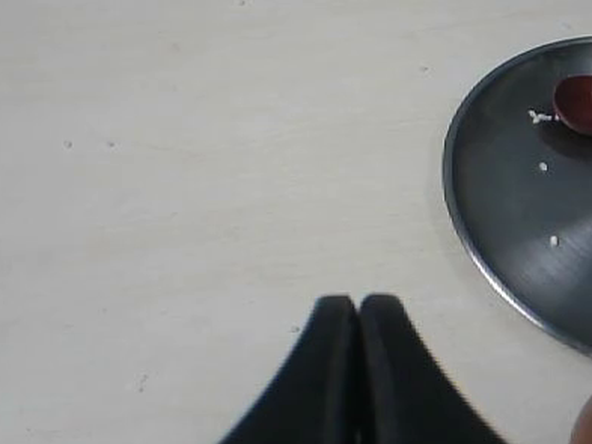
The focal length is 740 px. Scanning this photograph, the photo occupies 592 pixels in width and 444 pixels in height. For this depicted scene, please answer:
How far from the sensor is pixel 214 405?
12.81 inches

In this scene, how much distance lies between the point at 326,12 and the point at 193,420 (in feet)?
0.838

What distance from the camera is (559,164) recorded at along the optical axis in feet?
1.239

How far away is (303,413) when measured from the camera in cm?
8.4

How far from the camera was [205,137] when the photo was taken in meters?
0.403

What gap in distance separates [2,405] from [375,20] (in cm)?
28.7

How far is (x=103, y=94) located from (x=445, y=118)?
19.3cm

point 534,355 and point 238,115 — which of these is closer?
point 534,355

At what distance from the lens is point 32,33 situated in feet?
1.489

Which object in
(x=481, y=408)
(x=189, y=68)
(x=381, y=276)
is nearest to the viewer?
(x=481, y=408)

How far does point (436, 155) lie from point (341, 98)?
65 millimetres

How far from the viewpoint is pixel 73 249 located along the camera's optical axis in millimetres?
371

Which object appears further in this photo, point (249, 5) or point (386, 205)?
point (249, 5)

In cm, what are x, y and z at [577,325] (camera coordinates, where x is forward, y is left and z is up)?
(32.5, -12.4, -4.6)

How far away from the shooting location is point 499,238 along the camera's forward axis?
0.352 metres

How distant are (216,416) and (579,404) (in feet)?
0.500

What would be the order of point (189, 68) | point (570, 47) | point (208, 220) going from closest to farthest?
point (208, 220) → point (570, 47) → point (189, 68)

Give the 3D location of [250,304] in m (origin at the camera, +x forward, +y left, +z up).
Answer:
(0.349, 0.021, -0.038)

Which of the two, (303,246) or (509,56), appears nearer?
(303,246)

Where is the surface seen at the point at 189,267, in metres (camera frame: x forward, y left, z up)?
(0.362, 0.051, -0.021)

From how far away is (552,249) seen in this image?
350 mm

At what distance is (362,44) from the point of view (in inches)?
17.12

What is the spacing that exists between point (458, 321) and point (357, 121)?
0.415 feet
